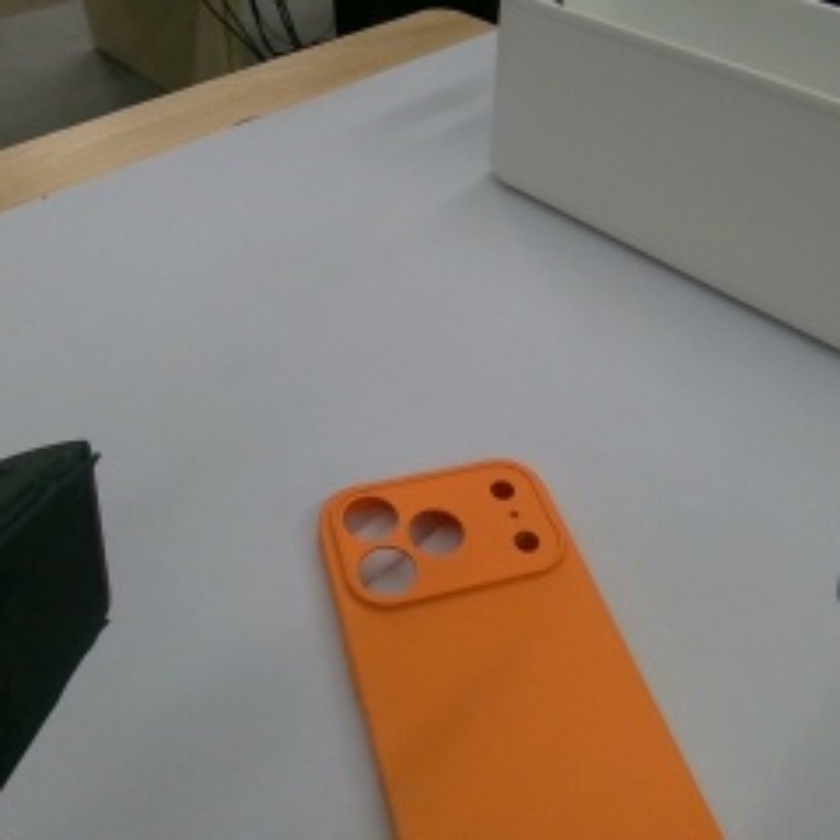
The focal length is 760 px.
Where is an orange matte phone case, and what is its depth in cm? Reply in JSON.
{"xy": [523, 743], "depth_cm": 19.2}
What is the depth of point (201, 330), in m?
0.307
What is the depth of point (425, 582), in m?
0.219
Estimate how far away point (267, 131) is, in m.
0.421
